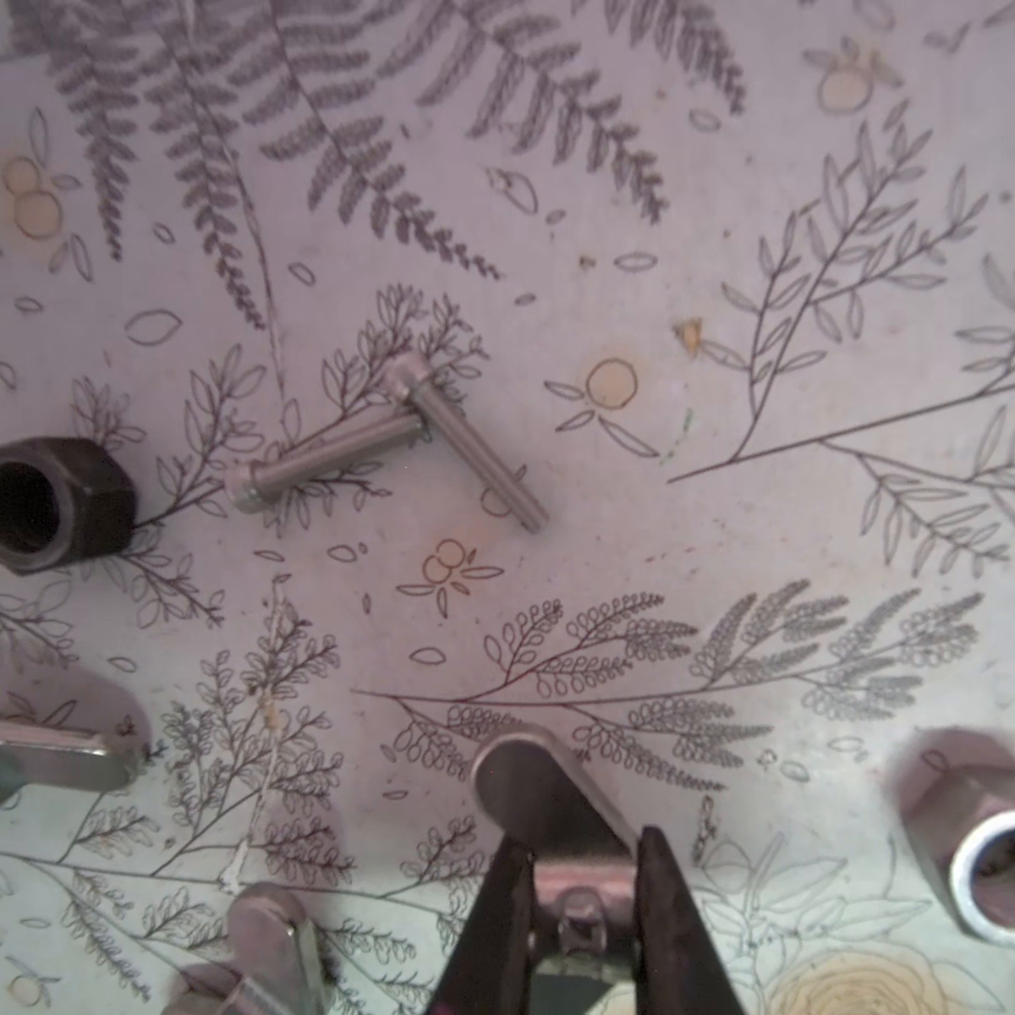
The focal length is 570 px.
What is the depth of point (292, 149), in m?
0.097
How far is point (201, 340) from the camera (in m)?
0.102
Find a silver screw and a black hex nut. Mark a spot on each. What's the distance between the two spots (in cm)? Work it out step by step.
Silver screw: at (408, 375), depth ≈ 9.3 cm
Black hex nut: at (47, 491), depth ≈ 10.1 cm
Gap in the image plane ≈ 6.9 cm
Depth gap = 10.1 - 9.3 = 0.8 cm
Distance = sqrt(gap in the image plane^2 + depth gap^2) = sqrt(6.9^2 + 0.8^2) = 6.9 cm
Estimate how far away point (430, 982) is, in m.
0.115
